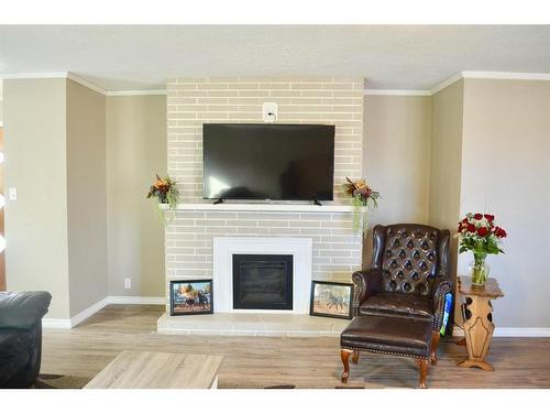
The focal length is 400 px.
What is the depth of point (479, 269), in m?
3.240
